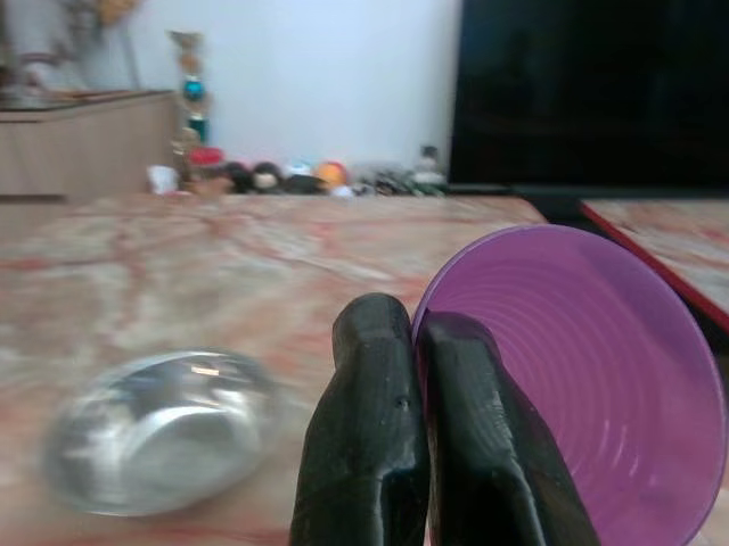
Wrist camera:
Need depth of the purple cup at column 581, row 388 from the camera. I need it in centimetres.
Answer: The depth is 13.5 cm.
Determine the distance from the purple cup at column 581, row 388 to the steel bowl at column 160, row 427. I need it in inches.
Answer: Straight line: 12.5 in.
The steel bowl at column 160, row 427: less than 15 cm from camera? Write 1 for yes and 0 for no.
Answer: 0
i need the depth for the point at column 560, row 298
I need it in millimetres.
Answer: It's about 132 mm away.
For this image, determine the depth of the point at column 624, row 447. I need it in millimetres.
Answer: About 121 mm from the camera.
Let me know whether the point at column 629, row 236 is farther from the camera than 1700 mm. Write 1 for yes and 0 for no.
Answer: 0
